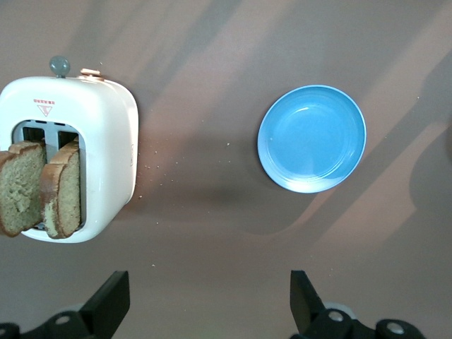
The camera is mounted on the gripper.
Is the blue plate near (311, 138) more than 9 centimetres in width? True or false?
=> True
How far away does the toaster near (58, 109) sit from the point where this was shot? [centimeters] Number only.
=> 32.6
